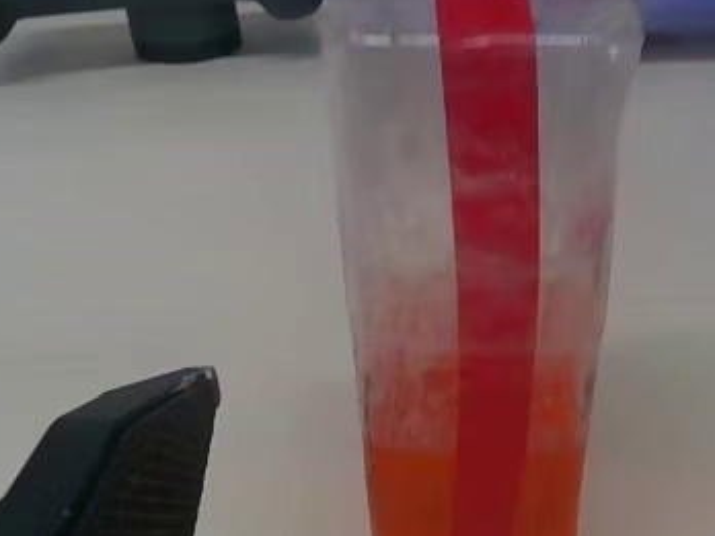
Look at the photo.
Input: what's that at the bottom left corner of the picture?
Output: it's a black gripper finger with a ridged pad.
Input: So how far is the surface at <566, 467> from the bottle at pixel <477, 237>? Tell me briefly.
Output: I'd say 1.9 in.
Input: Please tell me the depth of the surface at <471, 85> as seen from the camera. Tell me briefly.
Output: The surface at <471, 85> sits about 4.4 in away.
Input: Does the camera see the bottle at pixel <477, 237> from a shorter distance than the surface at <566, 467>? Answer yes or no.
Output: Yes
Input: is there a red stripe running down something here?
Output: yes, there is
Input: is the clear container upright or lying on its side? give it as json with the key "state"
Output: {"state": "upright"}
